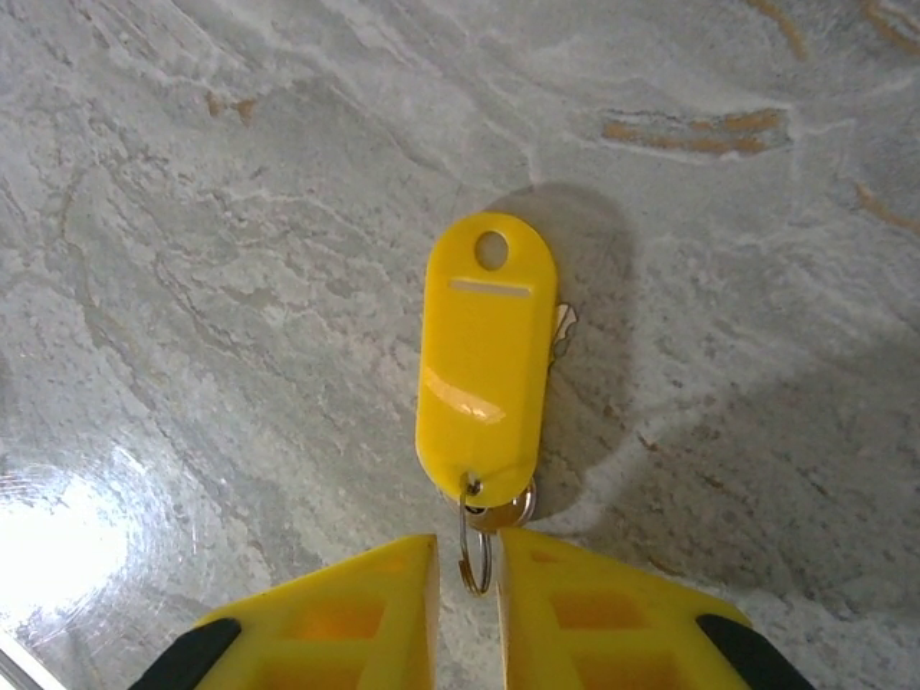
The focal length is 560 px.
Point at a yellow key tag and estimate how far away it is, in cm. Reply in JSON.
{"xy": [490, 316], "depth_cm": 8.8}
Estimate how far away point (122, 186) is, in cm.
11.7
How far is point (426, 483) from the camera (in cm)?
10.3
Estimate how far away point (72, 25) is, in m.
0.114
